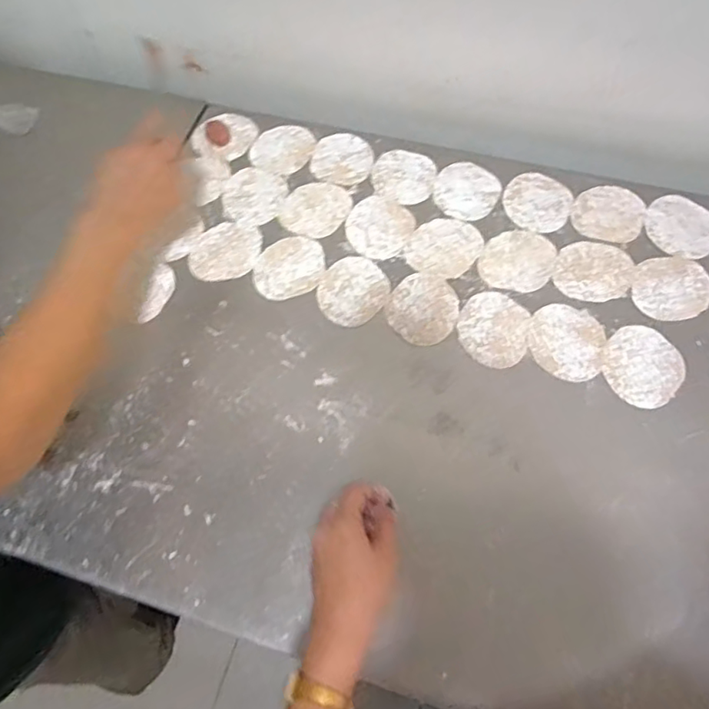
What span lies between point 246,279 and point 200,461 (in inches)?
8.51

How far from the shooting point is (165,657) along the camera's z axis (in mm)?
1214

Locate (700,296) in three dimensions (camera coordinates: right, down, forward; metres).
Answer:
(0.376, -0.063, 0.630)

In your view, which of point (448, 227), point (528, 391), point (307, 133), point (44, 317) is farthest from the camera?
point (307, 133)

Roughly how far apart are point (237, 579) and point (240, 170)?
19.57 inches

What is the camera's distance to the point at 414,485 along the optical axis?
0.561 m

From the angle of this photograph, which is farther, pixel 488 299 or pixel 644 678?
pixel 488 299

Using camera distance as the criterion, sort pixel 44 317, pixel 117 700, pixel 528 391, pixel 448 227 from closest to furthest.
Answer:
1. pixel 44 317
2. pixel 528 391
3. pixel 448 227
4. pixel 117 700

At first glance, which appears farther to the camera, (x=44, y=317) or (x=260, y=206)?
(x=260, y=206)

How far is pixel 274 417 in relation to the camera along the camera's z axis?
0.603m

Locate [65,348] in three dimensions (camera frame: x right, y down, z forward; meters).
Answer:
(-0.238, -0.005, 0.479)

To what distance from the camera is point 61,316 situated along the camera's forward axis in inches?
18.80

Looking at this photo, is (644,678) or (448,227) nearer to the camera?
(644,678)

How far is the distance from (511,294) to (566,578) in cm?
29.5

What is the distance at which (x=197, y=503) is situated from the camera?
1.864 ft

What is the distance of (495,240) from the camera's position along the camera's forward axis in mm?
681

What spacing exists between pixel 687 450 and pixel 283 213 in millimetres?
514

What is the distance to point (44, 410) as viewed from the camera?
0.456 m

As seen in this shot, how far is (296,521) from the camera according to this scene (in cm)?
55.6

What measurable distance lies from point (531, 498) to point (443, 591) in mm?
119

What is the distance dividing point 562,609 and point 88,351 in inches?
18.56

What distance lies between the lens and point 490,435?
57.9cm

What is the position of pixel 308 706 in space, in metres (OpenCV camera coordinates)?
(-0.031, 0.240, 0.404)
